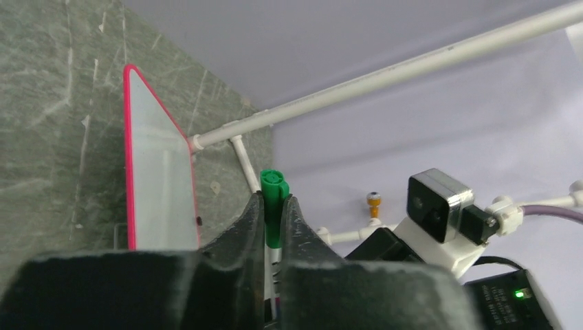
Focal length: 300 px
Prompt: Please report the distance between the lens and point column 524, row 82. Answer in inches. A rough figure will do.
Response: The camera is separated from point column 524, row 82 by 31 in.

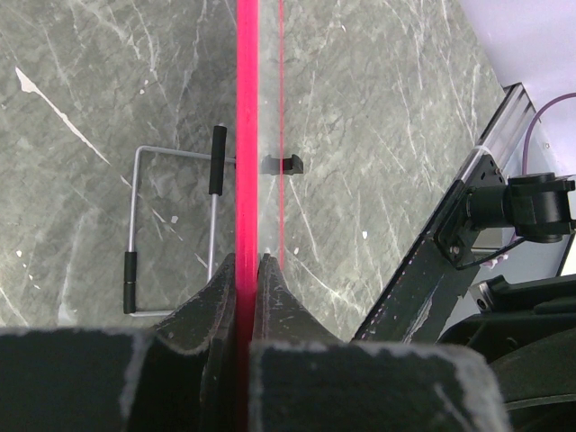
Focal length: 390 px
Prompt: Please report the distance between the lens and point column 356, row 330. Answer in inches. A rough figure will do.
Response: The camera is separated from point column 356, row 330 by 19 in.

